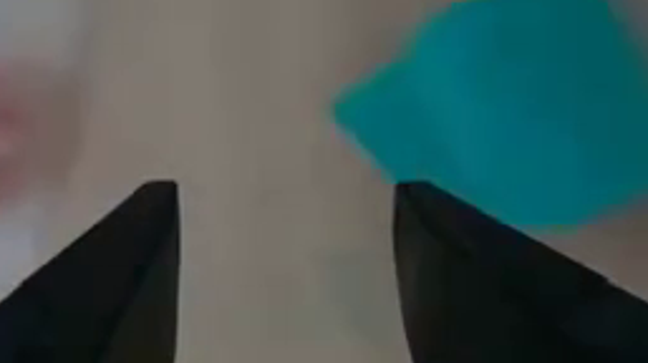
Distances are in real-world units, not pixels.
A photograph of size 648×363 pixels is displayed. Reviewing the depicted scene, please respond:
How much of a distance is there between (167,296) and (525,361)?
0.038 metres

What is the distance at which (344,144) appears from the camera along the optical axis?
25.4 cm

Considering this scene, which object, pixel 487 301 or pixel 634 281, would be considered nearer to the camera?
pixel 487 301

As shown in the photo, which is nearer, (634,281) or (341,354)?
(634,281)

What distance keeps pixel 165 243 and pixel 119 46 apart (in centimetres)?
20.8

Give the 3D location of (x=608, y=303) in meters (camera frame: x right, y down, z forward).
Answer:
(0.025, 0.010, 0.077)

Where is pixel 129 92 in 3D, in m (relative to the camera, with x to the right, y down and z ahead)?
(-0.068, -0.031, 0.280)

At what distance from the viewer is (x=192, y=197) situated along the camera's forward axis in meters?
0.274

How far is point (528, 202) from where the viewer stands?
7.87 inches

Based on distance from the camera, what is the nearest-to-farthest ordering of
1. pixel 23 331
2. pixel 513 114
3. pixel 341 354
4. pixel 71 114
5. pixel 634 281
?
pixel 23 331 → pixel 513 114 → pixel 634 281 → pixel 341 354 → pixel 71 114

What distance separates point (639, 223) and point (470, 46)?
70mm

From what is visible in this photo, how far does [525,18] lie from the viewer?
196 millimetres

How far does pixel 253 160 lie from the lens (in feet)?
0.871

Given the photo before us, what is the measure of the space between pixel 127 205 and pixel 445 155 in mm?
156

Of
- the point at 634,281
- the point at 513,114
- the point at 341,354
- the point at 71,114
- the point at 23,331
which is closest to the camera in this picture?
the point at 23,331

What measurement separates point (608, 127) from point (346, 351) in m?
0.108

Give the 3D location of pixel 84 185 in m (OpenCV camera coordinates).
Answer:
(-0.087, 0.002, 0.290)

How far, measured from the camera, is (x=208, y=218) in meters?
0.273

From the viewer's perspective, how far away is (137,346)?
0.074 meters

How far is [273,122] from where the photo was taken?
0.262m

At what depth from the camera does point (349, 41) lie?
0.824ft

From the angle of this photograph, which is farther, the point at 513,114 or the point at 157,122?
the point at 157,122

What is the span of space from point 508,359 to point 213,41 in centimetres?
20.4
